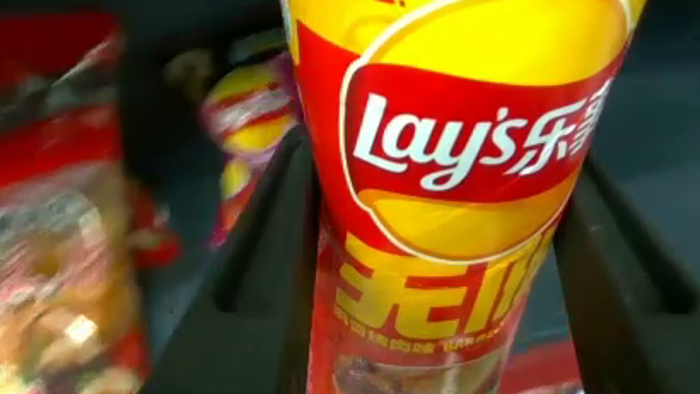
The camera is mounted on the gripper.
1. I want to know how far pixel <588, 207> is from the camera.
0.092 m.
2. I want to know how far pixel <45, 154> is from the camera.
0.500 m.
3. I want to know how far pixel <525, 374> is from the camera.
0.411 m.
4. I want to know how far pixel <91, 31> is from the camera.
0.524 m.
5. I want to know how far pixel <50, 352> is from the camera.
0.437 m.
6. I want to know how far pixel <596, 285> is from the camera.
0.085 m.
7. Find the distance between pixel <637, 181> and the camera.
0.505 m.
8. how far is pixel <525, 374> from pixel <588, 207> in real life
0.357 m.
